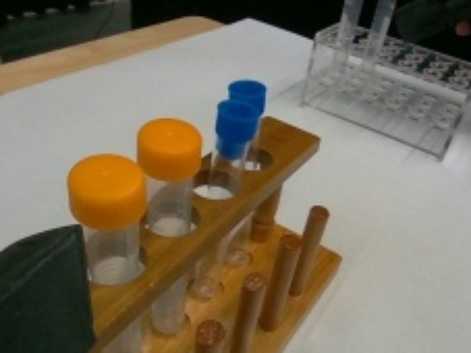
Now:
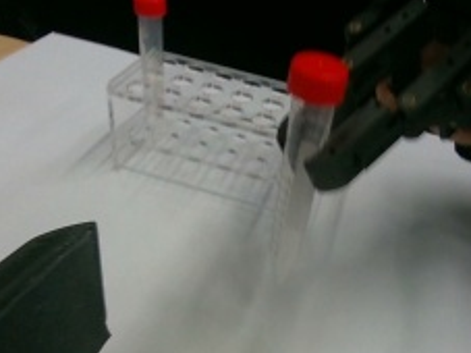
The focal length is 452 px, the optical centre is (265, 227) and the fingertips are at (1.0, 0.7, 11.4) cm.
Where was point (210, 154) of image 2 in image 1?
[383, 99]
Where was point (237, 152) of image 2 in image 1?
[406, 99]
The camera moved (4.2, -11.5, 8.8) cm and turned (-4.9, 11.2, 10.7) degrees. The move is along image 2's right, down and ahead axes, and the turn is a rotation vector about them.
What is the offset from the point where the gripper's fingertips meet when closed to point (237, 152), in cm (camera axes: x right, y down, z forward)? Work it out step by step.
Match in image 1: (406, 99)
Lens distortion: small
Without the rotation = (406, 99) rotated by (4.9, -11.2, -10.7) degrees = (287, 46)
Parallax in y = 46 - 152 = -106 px
Pixels from centre = 46 - 227 = -181 px
Depth = (focal length * move down - pixels from centre * move ahead) / parallax = (452 * (-11.5) - (-181) * 8.8) / (-106) = (-5198 - (-1592.8)) / (-106) = -3605.2 / (-106) = 34.0 cm
Right of the camera = (x - centre x) * depth / focal length = (237 - 265) * 34.0 / 452 = -2.1 cm
Down from the camera = (y - centre y) * depth / focal length = (152 - 227) * 34.0 / 452 = -5.6 cm
Offset = (right, down, depth) - fingertips = (-2.1, -5.6, 34.0) - (1.0, 0.7, 11.4) = (-3.1, -6.3, 22.6) cm
Is that point where the fingertips would close? no
